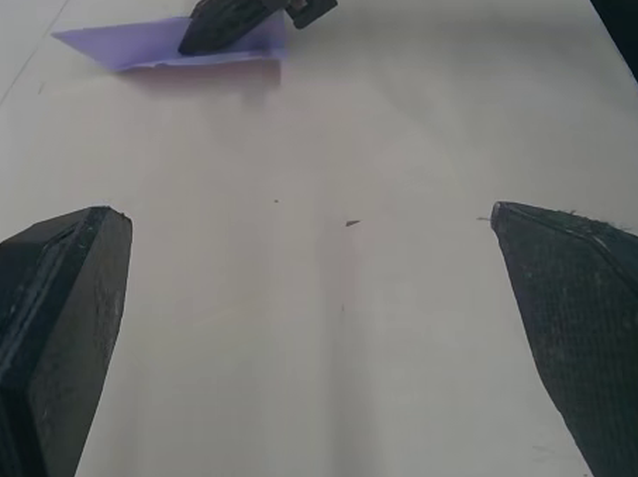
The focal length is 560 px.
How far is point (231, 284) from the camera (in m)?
0.255
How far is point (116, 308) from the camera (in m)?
0.092
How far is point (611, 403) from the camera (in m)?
0.068
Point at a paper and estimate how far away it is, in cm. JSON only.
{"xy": [135, 45], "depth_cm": 35.4}
